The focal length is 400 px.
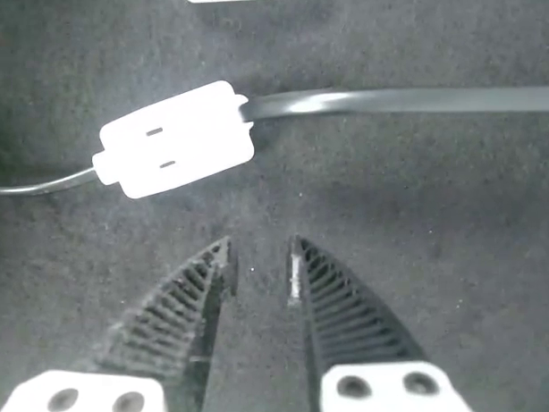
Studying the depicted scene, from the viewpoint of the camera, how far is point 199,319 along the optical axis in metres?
0.096

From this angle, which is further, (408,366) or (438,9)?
(438,9)

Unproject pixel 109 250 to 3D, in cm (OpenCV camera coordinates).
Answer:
(-7.0, 1.9, 17.1)

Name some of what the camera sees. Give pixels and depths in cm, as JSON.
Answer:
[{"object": "one-pair socket", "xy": [174, 140], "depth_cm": 13.7}]

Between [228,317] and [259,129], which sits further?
[228,317]

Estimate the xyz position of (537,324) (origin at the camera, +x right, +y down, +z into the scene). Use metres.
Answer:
(0.117, 0.053, 0.184)

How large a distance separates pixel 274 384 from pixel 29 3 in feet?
0.609

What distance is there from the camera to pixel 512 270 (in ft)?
0.579

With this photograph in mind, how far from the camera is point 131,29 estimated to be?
0.479 feet

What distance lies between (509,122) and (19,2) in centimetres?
18.8

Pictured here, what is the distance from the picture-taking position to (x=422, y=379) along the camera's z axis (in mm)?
79

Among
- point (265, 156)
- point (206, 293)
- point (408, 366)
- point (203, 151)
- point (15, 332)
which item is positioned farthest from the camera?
point (15, 332)

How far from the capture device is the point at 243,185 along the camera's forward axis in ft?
0.537

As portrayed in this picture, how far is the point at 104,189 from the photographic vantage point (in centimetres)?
16.3

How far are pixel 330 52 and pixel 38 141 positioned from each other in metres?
0.118

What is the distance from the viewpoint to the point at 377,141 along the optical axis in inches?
6.29

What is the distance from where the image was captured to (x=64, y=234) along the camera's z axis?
16.8cm

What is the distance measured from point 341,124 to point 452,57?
0.047 m
